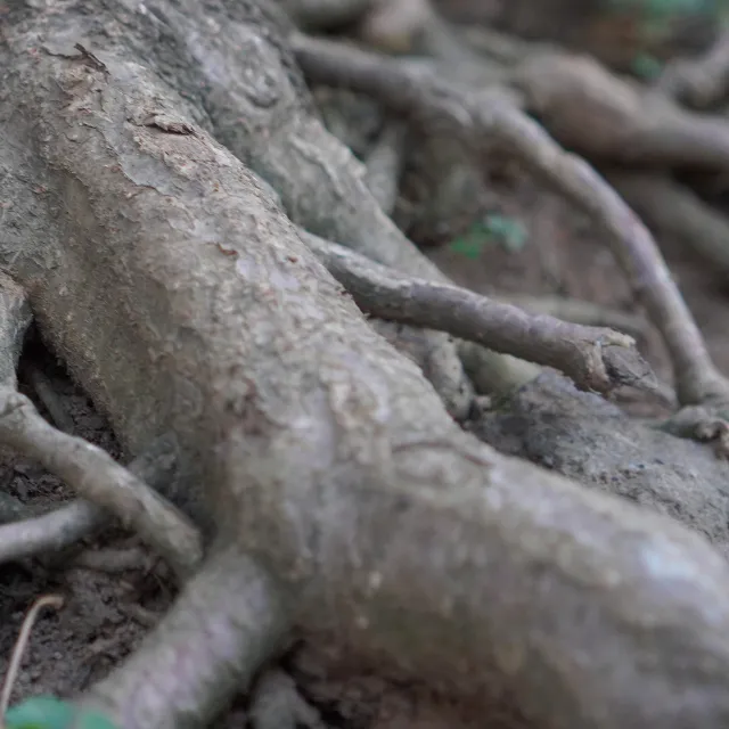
Depth estimate for the tree root seen at (490,321), please. Measure in cm. Answer in a sentence.
In camera coordinates, the tree root seen at (490,321) has a depth of 54.3 cm.
How far into the scene is the green leaf seen at (491,235), counting from the camera, in cm? Answer in a sentence.
Looking through the camera, the green leaf seen at (491,235) is about 79.1 cm away.
What's the camera's distance to the spot at (522,498), in cm? Answer in a sentence.
The distance from the camera to the spot at (522,498) is 42.6 cm.
